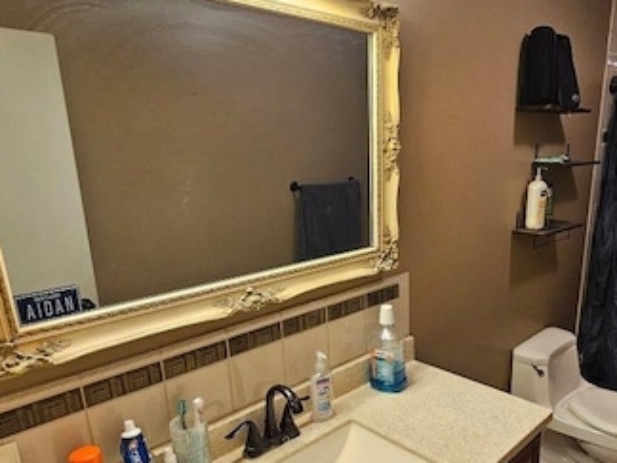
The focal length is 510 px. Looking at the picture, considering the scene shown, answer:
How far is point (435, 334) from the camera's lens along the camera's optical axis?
1644mm

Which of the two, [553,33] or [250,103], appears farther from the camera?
[553,33]

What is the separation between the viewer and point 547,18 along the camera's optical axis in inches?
72.3

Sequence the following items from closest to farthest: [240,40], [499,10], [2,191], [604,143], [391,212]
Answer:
[2,191], [240,40], [391,212], [499,10], [604,143]

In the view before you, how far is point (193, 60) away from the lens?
1.11 metres

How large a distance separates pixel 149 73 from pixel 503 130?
1.20 metres

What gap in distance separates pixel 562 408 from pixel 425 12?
1.62 meters

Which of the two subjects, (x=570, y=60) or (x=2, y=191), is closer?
(x=2, y=191)

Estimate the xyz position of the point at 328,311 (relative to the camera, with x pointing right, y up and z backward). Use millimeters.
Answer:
(64, -218, -1355)

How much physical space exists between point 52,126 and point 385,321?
86 centimetres

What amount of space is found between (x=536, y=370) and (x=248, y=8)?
5.38 ft

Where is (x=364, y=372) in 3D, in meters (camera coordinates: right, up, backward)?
(0.17, -0.42, -1.45)

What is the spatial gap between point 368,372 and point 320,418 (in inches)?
9.1

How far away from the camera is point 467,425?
1.18 m

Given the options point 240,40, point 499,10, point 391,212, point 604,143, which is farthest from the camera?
point 604,143

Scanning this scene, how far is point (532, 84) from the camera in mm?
1725

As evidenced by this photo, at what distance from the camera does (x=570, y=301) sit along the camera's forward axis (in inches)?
90.7

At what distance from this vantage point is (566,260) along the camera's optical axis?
2220 millimetres

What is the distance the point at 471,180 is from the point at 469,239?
0.67 ft

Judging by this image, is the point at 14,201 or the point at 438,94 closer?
the point at 14,201

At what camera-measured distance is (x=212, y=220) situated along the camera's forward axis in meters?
1.15

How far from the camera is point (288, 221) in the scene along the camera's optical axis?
1.27 metres

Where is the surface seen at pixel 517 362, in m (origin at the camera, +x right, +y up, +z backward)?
(0.87, -0.55, -1.93)
